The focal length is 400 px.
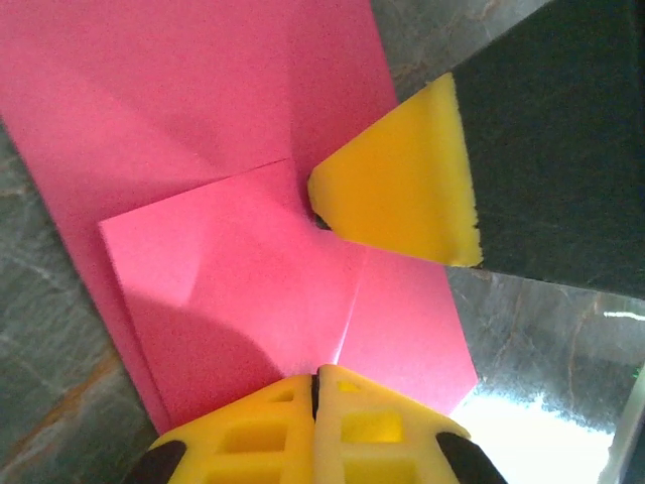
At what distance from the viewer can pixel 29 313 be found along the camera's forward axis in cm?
6.3

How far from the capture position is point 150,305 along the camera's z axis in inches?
2.92

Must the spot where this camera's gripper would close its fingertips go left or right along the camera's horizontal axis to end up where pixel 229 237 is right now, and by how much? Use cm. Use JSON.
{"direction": "left", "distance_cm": 2.0}

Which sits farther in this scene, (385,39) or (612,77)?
(385,39)

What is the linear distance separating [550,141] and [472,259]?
24 millimetres

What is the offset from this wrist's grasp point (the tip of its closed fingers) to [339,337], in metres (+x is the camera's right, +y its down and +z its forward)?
(0.004, -0.010, 0.009)

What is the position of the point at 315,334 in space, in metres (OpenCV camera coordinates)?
(0.000, 0.023, 0.098)

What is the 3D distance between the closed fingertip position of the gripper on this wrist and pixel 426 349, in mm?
45

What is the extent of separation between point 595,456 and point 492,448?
10.7cm

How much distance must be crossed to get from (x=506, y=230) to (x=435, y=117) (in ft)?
0.076

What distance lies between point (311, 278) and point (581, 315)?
0.563 ft

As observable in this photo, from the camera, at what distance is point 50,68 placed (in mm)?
66

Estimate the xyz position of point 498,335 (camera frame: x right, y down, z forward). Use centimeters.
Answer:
(6.9, 3.5, 15.1)

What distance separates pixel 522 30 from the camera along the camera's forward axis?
0.212 feet

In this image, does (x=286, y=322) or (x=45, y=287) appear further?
(x=286, y=322)

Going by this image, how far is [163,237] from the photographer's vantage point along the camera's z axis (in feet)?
0.250

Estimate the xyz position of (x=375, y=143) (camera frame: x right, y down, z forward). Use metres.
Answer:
(0.011, -0.019, 0.077)

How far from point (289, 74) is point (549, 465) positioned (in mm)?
194

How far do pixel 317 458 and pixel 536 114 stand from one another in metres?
0.065

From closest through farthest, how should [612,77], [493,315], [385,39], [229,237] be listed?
[612,77]
[229,237]
[385,39]
[493,315]

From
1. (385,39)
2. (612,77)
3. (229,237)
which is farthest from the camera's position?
(385,39)

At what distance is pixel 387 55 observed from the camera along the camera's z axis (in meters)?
0.116

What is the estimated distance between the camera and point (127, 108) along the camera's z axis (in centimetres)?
7.3

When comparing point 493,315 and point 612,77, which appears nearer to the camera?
point 612,77

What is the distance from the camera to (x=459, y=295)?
0.136m

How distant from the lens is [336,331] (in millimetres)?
102

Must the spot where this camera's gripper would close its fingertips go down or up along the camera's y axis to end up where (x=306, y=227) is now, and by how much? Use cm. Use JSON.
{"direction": "up", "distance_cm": 3.9}
